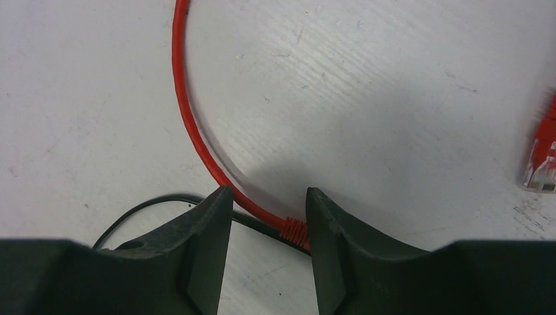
Q: Could you figure out which of pixel [420, 133] and pixel [172, 110] is farther away?
A: Pixel [172, 110]
Q: Please compute the straight-line distance between pixel [447, 24] and pixel [172, 110].
A: 143 mm
Q: Quick one: pixel [139, 90] or pixel [447, 24], which is farther out from the camera?
A: Pixel [139, 90]
Q: Check whether the distance from the camera to pixel [483, 178] is below 300 mm. Write 1 for yes and 0 for no.
A: 1
Q: Depth of pixel [333, 105] from the viewer?
A: 140 mm
Q: Estimate depth: pixel [64, 113].
A: 188 mm
Q: How far off is pixel [420, 133] from pixel [139, 90]?
A: 154 mm
